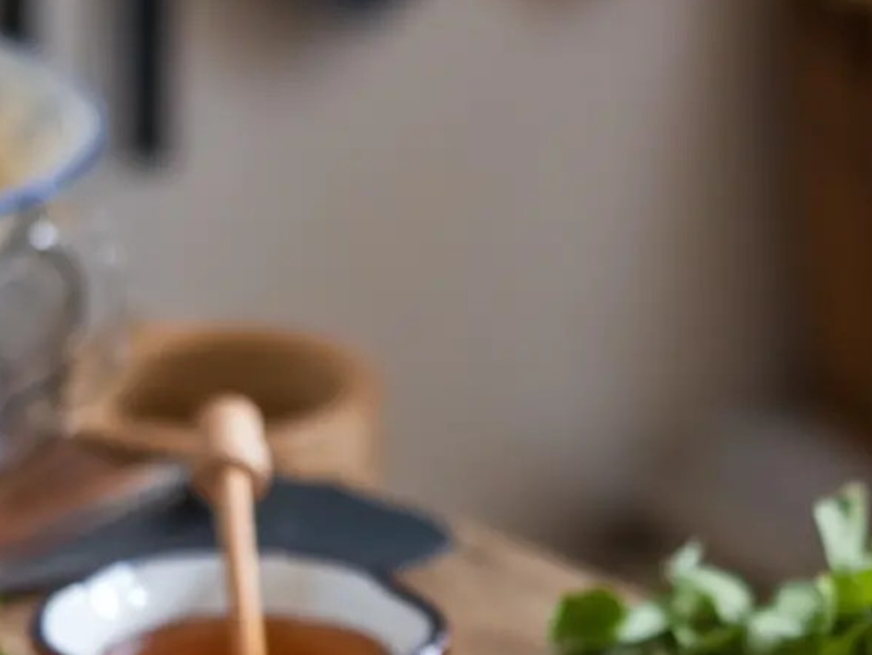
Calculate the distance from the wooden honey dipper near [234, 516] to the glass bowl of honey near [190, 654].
4.2 cm
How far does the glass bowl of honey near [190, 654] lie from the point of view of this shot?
97.1 cm
